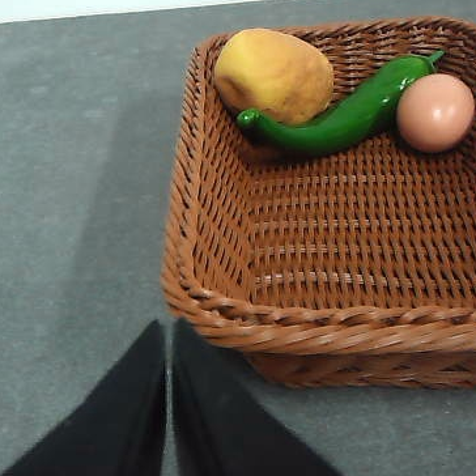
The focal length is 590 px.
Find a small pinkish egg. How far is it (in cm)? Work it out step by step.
Position in the image: (433, 113)
Edges: (406, 142), (464, 84)
Size in pixels = √((464 − 406)² + (142 − 84)²) = 82 px
Physical size ≈ 4.7 cm
Distance from the camera = focal length × physical size / size in pixels = 590 × 4.7 / 82 = 33.8 cm
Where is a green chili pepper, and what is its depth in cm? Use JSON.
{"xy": [344, 115], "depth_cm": 36.8}
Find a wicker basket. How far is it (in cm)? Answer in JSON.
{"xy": [328, 331], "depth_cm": 19.4}
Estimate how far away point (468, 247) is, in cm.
29.6
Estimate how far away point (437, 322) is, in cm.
19.3
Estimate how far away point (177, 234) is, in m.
0.242
